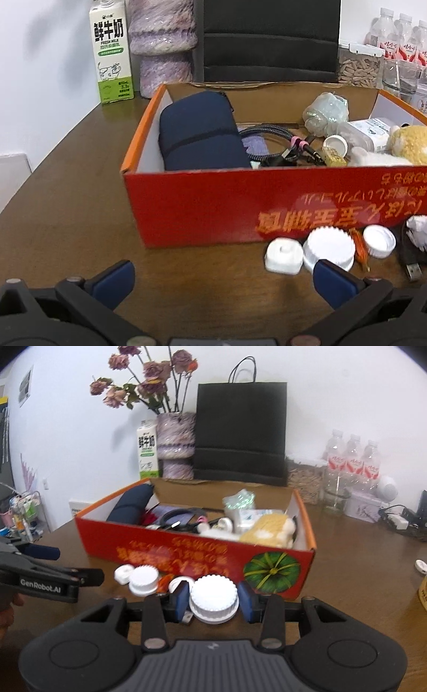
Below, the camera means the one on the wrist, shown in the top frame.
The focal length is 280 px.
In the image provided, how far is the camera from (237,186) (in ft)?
0.585

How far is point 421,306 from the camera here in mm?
62

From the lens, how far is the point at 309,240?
7.65 inches

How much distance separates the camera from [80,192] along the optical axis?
287 mm

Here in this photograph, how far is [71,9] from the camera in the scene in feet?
1.750

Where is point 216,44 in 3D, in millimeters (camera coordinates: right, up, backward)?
(4, 238, -483)

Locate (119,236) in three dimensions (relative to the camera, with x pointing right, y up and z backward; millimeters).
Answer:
(-81, -54, -228)

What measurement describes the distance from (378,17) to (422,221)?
22.70 inches

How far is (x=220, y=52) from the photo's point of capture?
0.490 m

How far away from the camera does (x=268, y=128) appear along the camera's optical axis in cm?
35.6

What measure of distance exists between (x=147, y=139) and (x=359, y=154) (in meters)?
0.190

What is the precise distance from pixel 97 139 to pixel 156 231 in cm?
26.4

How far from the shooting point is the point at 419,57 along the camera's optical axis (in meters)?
0.509

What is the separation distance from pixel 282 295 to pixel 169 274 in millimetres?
82

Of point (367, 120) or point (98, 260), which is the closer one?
point (98, 260)

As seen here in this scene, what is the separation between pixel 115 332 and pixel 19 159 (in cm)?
91.5

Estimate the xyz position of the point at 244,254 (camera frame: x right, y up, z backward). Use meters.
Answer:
(0.024, -0.062, -0.207)

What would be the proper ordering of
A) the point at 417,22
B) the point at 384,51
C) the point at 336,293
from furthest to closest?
the point at 417,22 > the point at 384,51 > the point at 336,293

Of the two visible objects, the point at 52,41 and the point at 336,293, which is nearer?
the point at 336,293

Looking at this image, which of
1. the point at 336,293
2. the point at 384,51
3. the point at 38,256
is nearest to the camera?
the point at 336,293

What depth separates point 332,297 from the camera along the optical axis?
111 mm

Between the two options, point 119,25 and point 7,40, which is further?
point 7,40

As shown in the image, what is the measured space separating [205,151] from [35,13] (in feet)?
2.218
